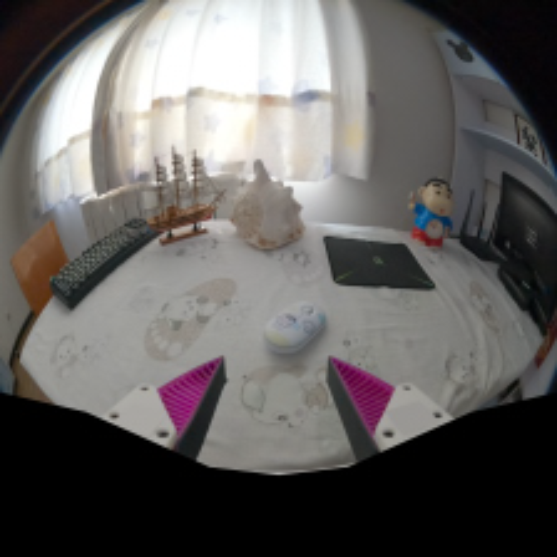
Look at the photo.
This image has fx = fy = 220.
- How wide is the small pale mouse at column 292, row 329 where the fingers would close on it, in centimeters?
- roughly 5.4 cm
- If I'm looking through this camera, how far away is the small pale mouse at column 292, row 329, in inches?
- I'd say 10.8 in.
